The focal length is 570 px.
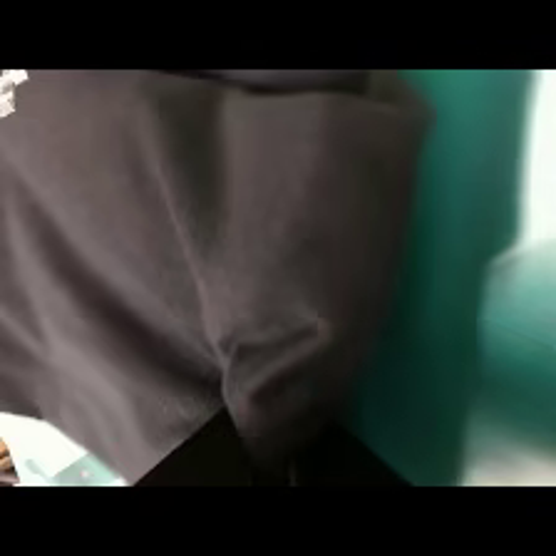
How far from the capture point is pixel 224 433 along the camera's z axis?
0.427 ft

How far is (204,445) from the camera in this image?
12.4cm

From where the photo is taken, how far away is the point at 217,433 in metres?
0.130
